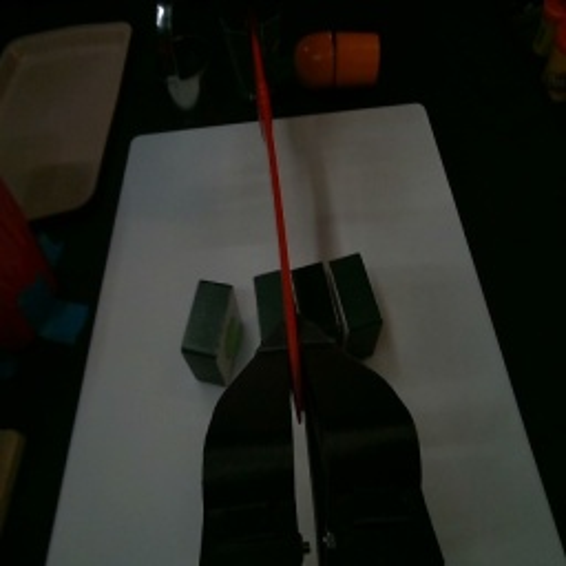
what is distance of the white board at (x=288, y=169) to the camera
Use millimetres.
~273 millimeters.
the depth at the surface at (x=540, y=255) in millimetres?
~231 millimeters.
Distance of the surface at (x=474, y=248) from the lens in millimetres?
~236 millimeters.
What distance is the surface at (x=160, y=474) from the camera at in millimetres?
~195 millimeters.
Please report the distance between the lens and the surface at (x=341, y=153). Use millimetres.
~275 millimeters.
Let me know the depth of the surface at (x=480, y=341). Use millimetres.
~211 millimeters.
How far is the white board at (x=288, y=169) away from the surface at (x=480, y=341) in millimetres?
~163 millimeters.
